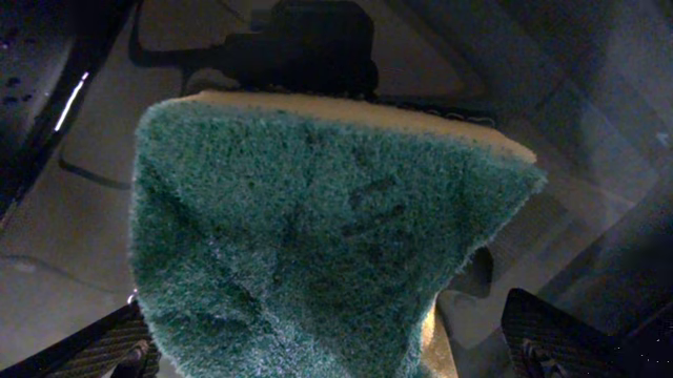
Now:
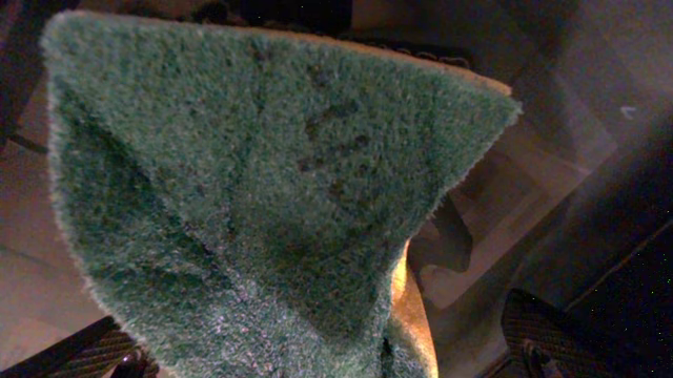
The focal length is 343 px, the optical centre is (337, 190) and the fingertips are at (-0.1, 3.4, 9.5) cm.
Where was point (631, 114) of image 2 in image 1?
[668, 142]
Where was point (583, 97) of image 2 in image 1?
[613, 121]
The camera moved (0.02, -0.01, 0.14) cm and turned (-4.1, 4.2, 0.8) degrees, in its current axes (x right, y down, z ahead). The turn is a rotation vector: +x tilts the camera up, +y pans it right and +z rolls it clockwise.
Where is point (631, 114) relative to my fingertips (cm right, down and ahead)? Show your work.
In image 1: (668, 142)
Lens distortion: small
Without the rotation = (668, 142) rotated by (4.1, -4.2, -0.8) degrees = (625, 116)
Disparity in x = 625 - 631 = -6 px, too small to triangulate
Depth ≈ 9.2 cm
Right of the camera = (x - centre x) × depth / focal length = (631 - 337) × 9.2 / 343 = 7.9 cm
Down from the camera = (y - centre y) × depth / focal length = (114 - 190) × 9.2 / 343 = -2.0 cm
From the fingertips = (right, down, depth) - fingertips = (7.9, -2.0, 9.2) - (-0.1, 3.4, 9.5) = (8.0, -5.4, -0.3) cm
Would the fingertips close on that exact spot? no
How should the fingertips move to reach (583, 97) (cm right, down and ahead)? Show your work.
In image 1: (613, 121)
Lens distortion: small
Without the rotation = (613, 121) rotated by (4.1, -4.2, -0.8) degrees = (577, 96)
Disparity in x = 577 - 583 = -6 px, too small to triangulate
Depth ≈ 8.8 cm
Right of the camera = (x - centre x) × depth / focal length = (583 - 337) × 8.8 / 343 = 6.3 cm
Down from the camera = (y - centre y) × depth / focal length = (97 - 190) × 8.8 / 343 = -2.4 cm
From the fingertips = (right, down, depth) - fingertips = (6.3, -2.4, 8.8) - (-0.1, 3.4, 9.5) = (6.4, -5.8, -0.7) cm
Would the fingertips close on that exact spot? no
